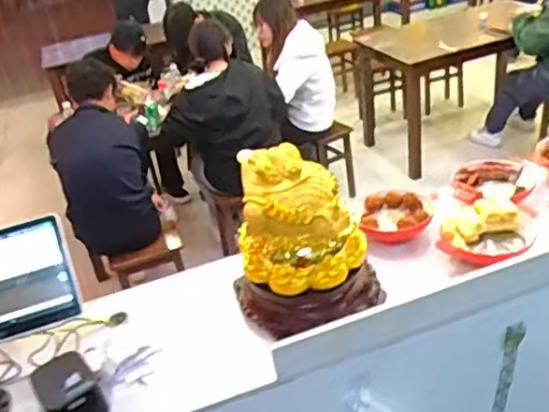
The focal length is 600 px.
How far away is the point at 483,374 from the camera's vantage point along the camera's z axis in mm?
1398

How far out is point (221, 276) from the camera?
63.85 inches

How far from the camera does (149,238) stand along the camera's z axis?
102.09 inches

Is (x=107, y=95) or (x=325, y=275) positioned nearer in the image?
(x=325, y=275)

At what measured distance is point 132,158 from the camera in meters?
2.369

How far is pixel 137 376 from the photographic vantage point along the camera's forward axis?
4.069 ft

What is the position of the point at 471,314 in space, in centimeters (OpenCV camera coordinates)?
(43.5, 23.8, 133.0)

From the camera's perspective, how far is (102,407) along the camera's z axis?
3.856 feet

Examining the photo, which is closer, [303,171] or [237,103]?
[303,171]

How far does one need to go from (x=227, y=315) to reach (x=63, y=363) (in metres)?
0.457

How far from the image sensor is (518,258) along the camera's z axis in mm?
1341

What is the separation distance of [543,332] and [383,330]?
1.513ft

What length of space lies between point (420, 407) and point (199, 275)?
2.131ft

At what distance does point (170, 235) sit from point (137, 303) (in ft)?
3.864

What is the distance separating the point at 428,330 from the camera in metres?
1.298

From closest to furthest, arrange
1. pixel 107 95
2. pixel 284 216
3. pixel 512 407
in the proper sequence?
pixel 284 216 < pixel 512 407 < pixel 107 95

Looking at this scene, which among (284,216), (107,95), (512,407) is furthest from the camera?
(107,95)

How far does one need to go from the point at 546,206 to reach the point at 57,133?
179.2 centimetres

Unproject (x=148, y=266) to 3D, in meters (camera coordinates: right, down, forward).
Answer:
(-0.564, 0.269, 2.655)

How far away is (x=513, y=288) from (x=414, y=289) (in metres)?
0.217

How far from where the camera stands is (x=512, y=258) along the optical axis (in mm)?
1345

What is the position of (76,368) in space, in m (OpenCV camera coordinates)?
(-0.397, 0.325, 1.187)

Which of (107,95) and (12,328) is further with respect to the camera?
(107,95)
